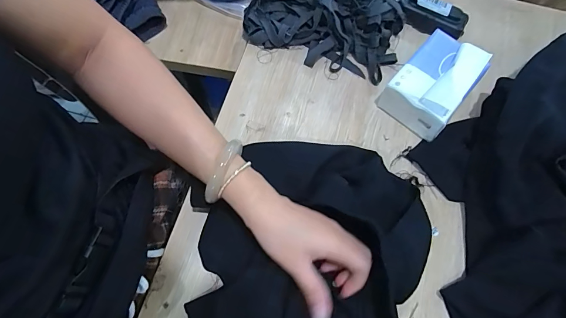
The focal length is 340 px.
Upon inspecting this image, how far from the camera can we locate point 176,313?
1.214 ft

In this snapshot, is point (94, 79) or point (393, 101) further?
point (393, 101)

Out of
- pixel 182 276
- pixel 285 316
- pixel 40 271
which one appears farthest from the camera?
pixel 182 276

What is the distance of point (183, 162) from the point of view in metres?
0.339

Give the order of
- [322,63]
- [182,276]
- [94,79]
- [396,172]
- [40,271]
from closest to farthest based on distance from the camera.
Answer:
[40,271], [94,79], [182,276], [396,172], [322,63]

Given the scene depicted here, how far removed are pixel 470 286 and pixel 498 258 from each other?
0.141ft

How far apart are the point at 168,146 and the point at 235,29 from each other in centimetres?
29.8

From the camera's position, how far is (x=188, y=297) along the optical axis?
1.229 ft

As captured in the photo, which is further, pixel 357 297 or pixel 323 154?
pixel 323 154

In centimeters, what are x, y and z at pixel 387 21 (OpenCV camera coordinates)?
(14.8, -19.5, 47.1)

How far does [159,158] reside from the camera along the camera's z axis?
0.395 m

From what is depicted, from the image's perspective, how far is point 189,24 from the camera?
56.2cm

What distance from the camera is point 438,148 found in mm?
430

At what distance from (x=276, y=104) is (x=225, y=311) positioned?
0.854 ft

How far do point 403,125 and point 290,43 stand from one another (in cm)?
20.0

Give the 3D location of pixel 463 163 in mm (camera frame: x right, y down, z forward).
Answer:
(223, 5, 415)

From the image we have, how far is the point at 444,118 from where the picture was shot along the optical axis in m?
0.399

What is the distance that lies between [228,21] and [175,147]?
0.316 meters

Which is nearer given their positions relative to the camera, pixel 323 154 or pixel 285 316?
pixel 285 316

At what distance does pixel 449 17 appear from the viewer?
483 millimetres

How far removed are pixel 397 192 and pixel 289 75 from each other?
218 millimetres

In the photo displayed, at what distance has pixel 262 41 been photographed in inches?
19.14

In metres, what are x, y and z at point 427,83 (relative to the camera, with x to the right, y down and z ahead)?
(0.178, -0.094, 0.414)
